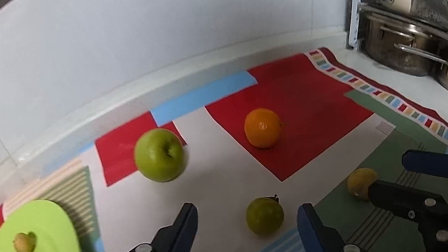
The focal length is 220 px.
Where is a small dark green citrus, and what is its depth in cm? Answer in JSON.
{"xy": [265, 216], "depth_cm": 14.9}
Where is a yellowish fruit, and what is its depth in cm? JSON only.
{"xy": [360, 183], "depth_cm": 16.4}
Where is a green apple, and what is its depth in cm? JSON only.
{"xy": [159, 154], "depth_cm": 18.2}
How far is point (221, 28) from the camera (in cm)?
29.5
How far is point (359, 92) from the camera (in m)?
0.30
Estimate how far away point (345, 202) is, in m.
0.17
